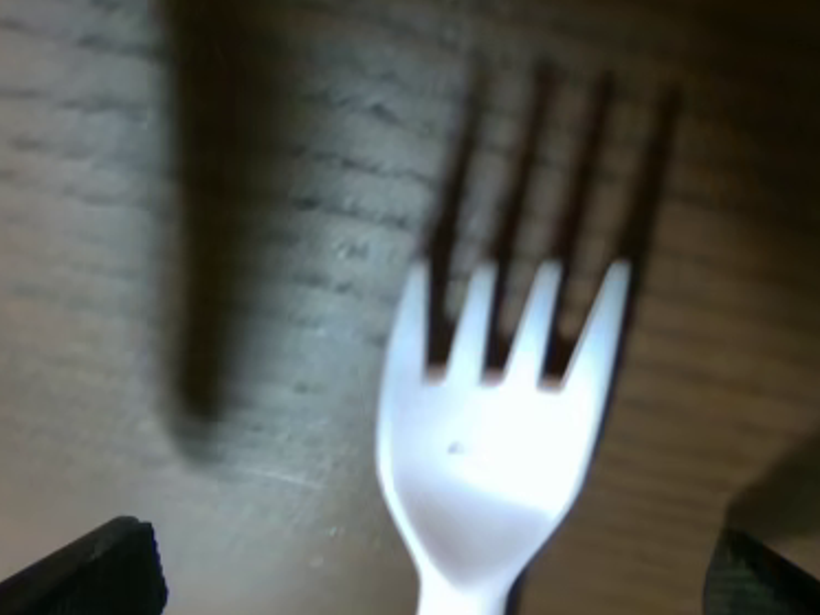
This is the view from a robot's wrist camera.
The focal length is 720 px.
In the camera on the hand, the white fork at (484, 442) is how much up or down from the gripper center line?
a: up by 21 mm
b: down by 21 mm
a

